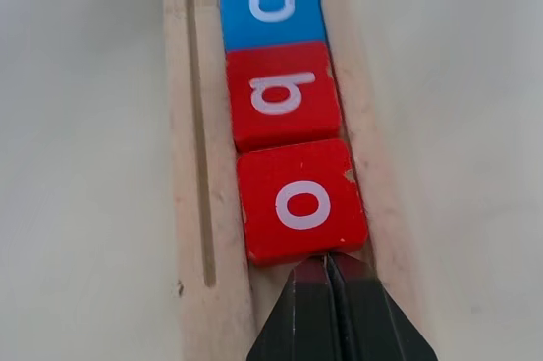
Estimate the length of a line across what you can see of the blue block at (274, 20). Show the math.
Real size ≈ 3.0 cm
Edge pixels: (222, 26), (321, 15)
Size in pixels = √((321 − 222)² + (26 − 15)²) = 100 px
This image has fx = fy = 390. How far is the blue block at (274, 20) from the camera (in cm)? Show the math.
Distance = focal length × real size ÷ size in pixels = 390 × 3.0 ÷ 100 = 11.7 cm
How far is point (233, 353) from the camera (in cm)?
9.0
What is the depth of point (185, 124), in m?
0.110
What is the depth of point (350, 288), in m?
0.075
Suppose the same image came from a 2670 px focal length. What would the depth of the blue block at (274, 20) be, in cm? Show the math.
Distance = focal length × real size ÷ size in pixels = 2670 × 3.0 ÷ 100 = 80.1 cm
